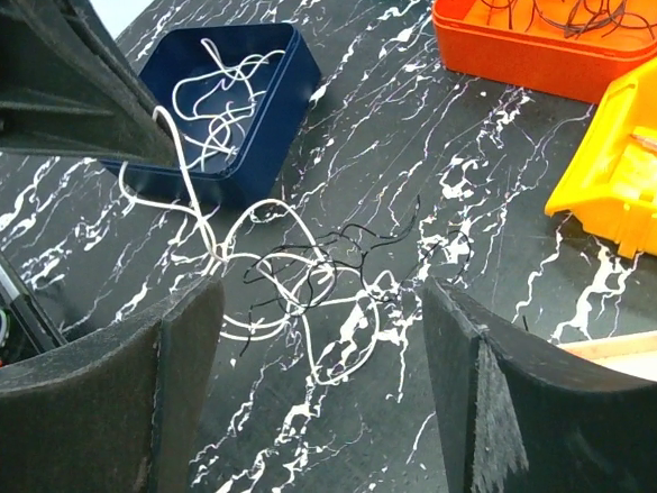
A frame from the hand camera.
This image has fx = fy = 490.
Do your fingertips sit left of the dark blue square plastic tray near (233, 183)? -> Nope
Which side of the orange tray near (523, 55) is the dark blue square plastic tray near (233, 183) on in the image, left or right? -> left
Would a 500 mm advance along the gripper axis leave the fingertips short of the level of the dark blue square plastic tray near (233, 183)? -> Nope
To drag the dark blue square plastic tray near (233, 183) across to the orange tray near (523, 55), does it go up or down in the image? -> up
